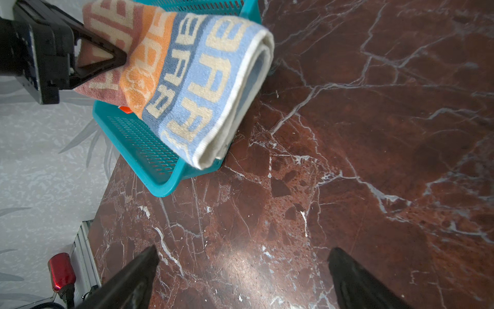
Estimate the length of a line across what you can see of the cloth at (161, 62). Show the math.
Actual size ≈ 21.1 cm
Endpoints: (83, 21), (248, 107)
Size in the image = √((248 - 83)² + (107 - 21)²) = 186 px
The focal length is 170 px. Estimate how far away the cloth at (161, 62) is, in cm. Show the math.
Distance from the camera = focal length × actual size / size in the image = 170 × 21.1 / 186 = 19.3 cm
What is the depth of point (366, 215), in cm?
17.7
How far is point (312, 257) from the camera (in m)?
0.20
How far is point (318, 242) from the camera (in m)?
0.20
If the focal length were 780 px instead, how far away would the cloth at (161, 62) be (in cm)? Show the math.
Distance from the camera = focal length × actual size / size in the image = 780 × 21.1 / 186 = 88.5 cm
